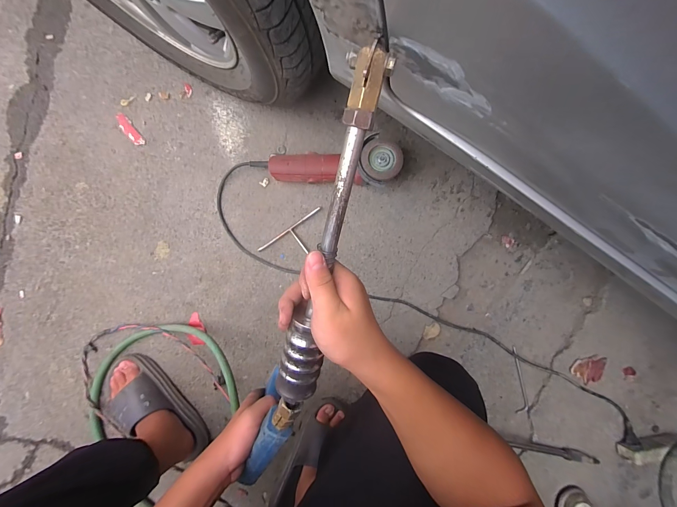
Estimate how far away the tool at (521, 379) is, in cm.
77.6
